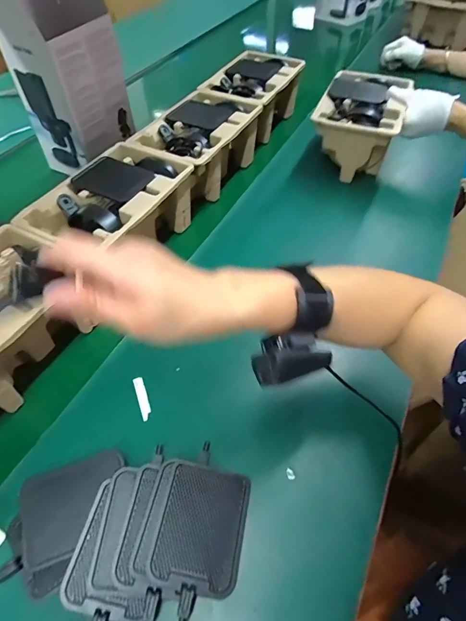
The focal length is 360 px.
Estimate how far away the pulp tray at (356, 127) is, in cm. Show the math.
Opposite edges: (374, 73), (342, 182)
True span ≈ 21.8 cm
Span in pixels = √((374 - 342)² + (182 - 73)²) = 114 px
Distance = focal length · true span / span in pixels = 360 · 21.8 / 114 = 68.8 cm
